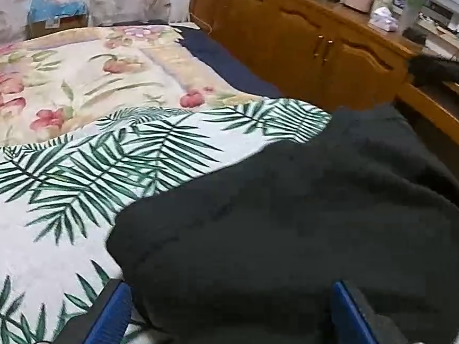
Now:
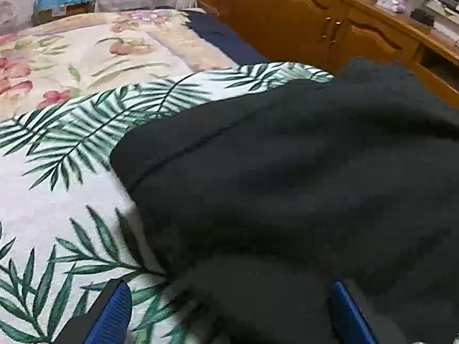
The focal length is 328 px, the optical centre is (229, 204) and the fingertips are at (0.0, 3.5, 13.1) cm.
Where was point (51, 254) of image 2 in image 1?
[61, 310]
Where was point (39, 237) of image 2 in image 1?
[48, 292]
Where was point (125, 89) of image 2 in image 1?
[123, 132]
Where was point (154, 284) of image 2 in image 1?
[160, 341]
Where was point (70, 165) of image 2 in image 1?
[73, 217]
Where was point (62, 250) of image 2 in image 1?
[71, 307]
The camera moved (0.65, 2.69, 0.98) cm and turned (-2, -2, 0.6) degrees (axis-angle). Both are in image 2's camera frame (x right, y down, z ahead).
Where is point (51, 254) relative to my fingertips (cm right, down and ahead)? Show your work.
Match in image 1: (61, 310)
Lens distortion: too large to triangulate
Estimated depth ~ 14.8 cm
Right of the camera ~ -9.0 cm
Down from the camera ~ 2.6 cm
From the fingertips = (right, down, depth) - fingertips = (-9.0, 2.6, 14.8) - (0.0, 3.5, 13.1) = (-9.0, -0.9, 1.7) cm
Between the fingers? no
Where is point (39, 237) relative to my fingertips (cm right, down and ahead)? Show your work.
Match in image 1: (48, 292)
Lens distortion: too large to triangulate
Estimated depth ~ 15.3 cm
Right of the camera ~ -10.1 cm
Down from the camera ~ 1.7 cm
From the fingertips = (right, down, depth) - fingertips = (-10.1, 1.7, 15.3) - (0.0, 3.5, 13.1) = (-10.1, -1.8, 2.2) cm
Between the fingers? no
